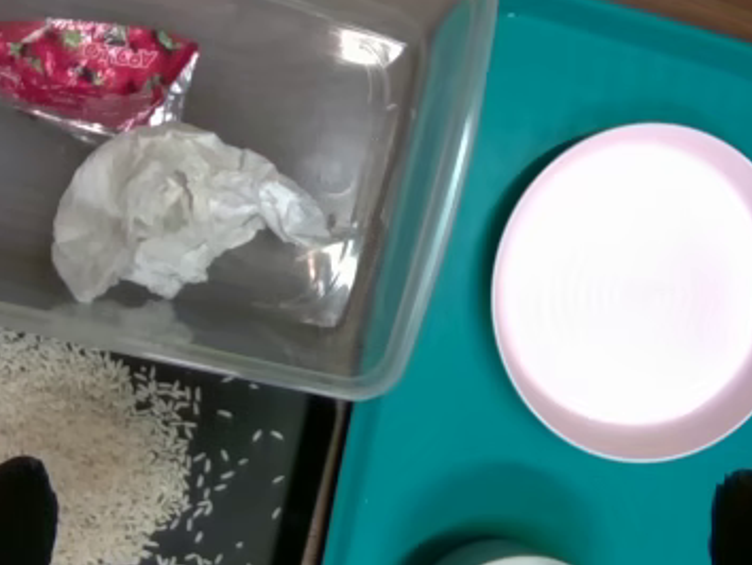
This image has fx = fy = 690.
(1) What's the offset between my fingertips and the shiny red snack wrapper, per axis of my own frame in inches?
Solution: Approximately 6.4 inches left, 0.6 inches up and 9.8 inches forward.
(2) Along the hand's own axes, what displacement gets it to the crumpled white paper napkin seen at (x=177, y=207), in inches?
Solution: The TCP reaches the crumpled white paper napkin seen at (x=177, y=207) after a tool-frame translation of 3.9 inches left, 2.1 inches down and 9.1 inches forward.
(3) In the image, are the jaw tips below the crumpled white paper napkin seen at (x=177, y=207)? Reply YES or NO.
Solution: YES.
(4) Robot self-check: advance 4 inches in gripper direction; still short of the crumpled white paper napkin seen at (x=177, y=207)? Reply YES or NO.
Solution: YES.
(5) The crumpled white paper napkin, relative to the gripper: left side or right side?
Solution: Left, I think.
